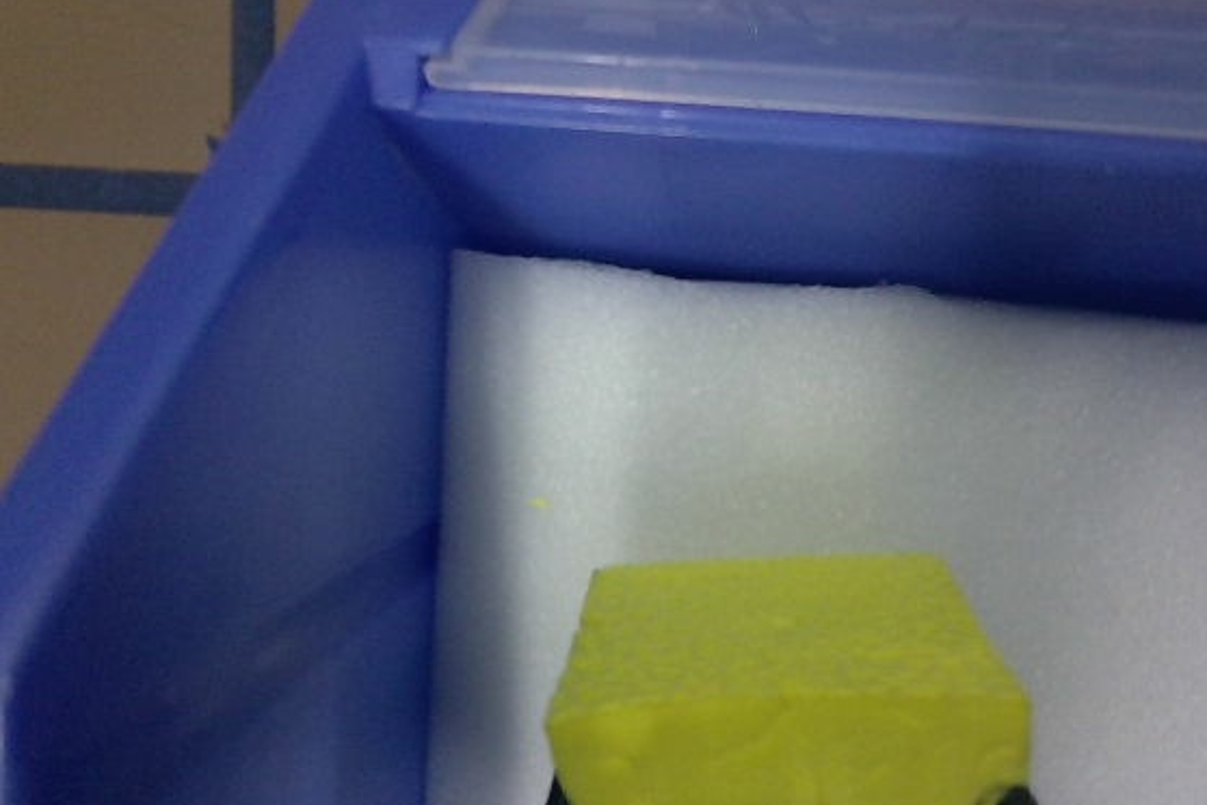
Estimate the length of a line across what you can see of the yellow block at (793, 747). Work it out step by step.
Actual span ≈ 6.4 cm
Endpoints: (550, 747), (1030, 747)
Apparent span = 1030 - 550 = 480 px
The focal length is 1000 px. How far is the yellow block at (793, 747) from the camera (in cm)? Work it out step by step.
Depth = focal length × actual span / apparent span = 1000 × 6.4 / 480 = 13.3 cm
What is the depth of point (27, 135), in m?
0.223
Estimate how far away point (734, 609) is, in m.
0.158
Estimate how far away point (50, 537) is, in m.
0.104
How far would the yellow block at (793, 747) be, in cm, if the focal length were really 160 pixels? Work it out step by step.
Depth = focal length × actual span / apparent span = 160 × 6.4 / 480 = 2.1 cm
